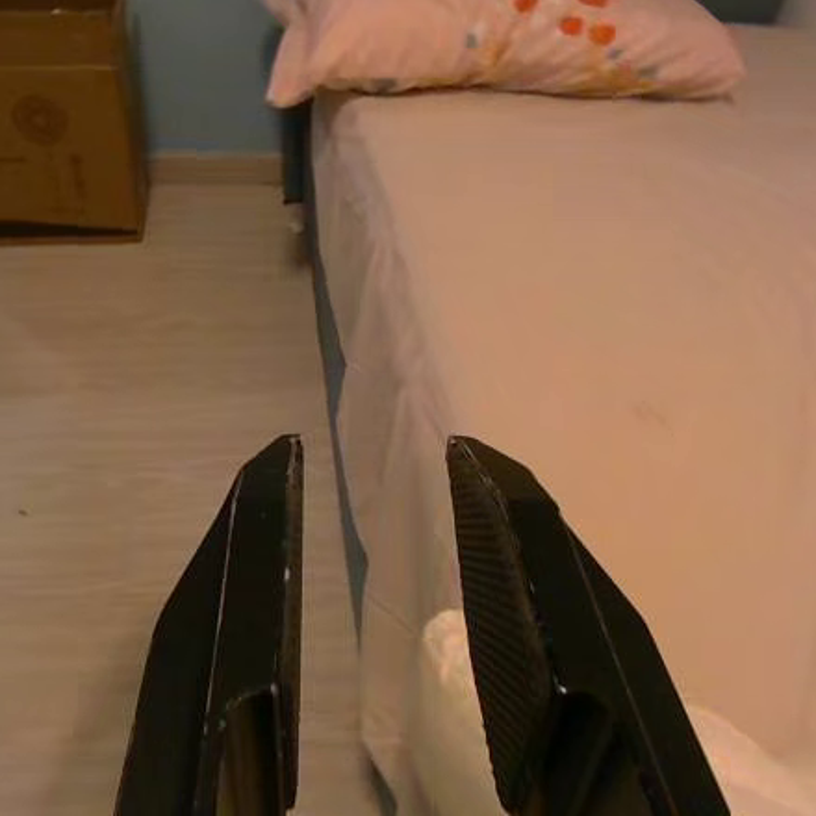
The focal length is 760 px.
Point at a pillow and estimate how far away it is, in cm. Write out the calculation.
Pixel: (501, 10)
Edge pixels: (277, 19), (707, 11)
Apparent span = sqrt((707 - 277)^2 + (19 - 11)^2) = 430 px
Physical span: about 56.6 cm
Distance from the camera = focal length * physical span / apparent span = 760 * 56.6 / 430 = 100.0 cm
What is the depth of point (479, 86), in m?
0.987
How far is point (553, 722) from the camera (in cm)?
7.0
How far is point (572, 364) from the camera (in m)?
0.558
